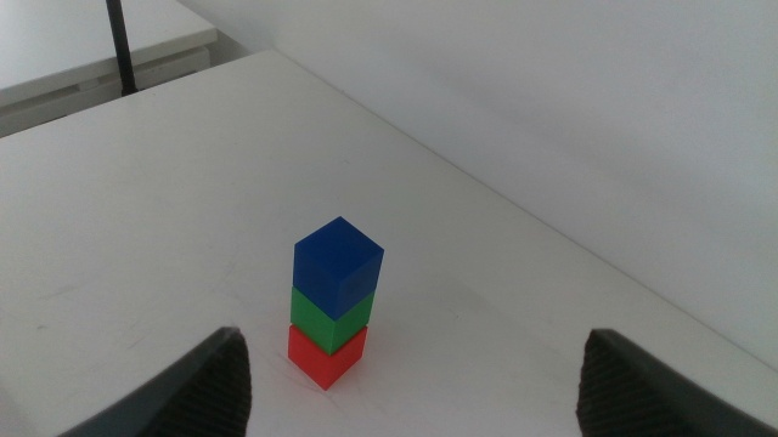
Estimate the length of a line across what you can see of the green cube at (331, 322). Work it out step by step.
Actual size ≈ 6.4 cm
Opposite edges: (292, 320), (366, 325)
Size in the image = sqrt((366 - 292)^2 + (325 - 320)^2) = 74 px
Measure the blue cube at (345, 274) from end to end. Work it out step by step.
Actual size ≈ 7.0 cm
Opposite edges: (304, 238), (368, 294)
Size in the image = sqrt((368 - 304)^2 + (294 - 238)^2) = 85 px
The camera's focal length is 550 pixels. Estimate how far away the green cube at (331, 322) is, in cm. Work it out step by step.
Distance from the camera = focal length * actual size / size in the image = 550 * 6.4 / 74 = 47.6 cm
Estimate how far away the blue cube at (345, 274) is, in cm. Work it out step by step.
Distance from the camera = focal length * actual size / size in the image = 550 * 7.0 / 85 = 45.3 cm
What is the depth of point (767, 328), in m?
0.597
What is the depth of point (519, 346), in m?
0.576
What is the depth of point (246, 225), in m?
0.632
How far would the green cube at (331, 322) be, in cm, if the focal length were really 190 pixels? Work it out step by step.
Distance from the camera = focal length * actual size / size in the image = 190 * 6.4 / 74 = 16.4 cm
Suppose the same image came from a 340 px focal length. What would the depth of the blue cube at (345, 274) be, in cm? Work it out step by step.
Distance from the camera = focal length * actual size / size in the image = 340 * 7.0 / 85 = 28.0 cm
